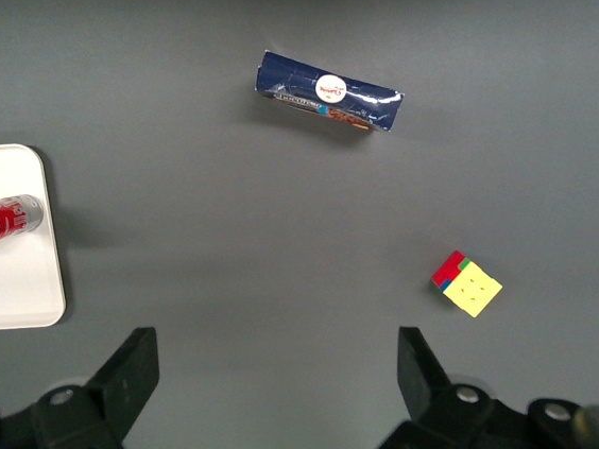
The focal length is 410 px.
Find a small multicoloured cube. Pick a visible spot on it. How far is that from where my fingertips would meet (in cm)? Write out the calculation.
Where the fingertips would meet: at (273, 335), depth ≈ 15.5 cm
Small multicoloured cube: at (460, 278), depth ≈ 52.9 cm
Ahead = object depth - fingertip depth = 52.9 - 15.5 = 37.4 cm
Right of the fingertips ≈ 21.9 cm
Down from the fingertips ≈ 5.6 cm
Distance = √(ahead² + right² + down²) = √(37.4² + 21.9² + 5.6²) = 43.7 cm
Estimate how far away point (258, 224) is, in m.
0.58
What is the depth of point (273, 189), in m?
0.57
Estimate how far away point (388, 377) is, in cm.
61.2
